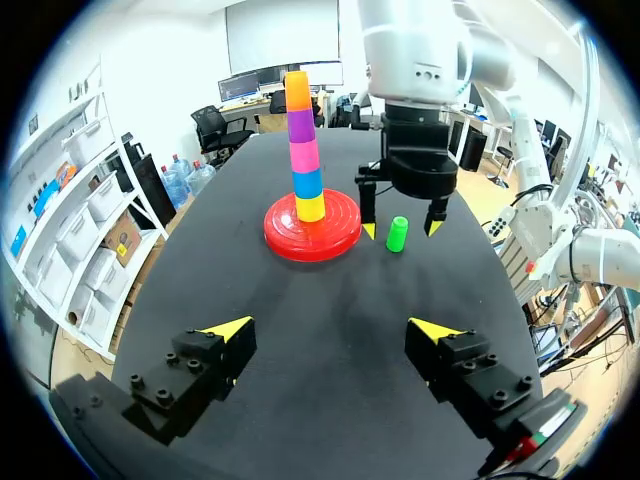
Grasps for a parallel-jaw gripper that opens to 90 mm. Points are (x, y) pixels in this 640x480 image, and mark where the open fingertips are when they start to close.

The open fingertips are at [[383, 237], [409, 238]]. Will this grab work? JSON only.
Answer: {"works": true}

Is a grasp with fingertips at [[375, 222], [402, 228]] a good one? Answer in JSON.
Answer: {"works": false, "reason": "slips"}

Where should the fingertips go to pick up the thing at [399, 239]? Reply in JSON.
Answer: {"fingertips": [[382, 233], [411, 241]]}

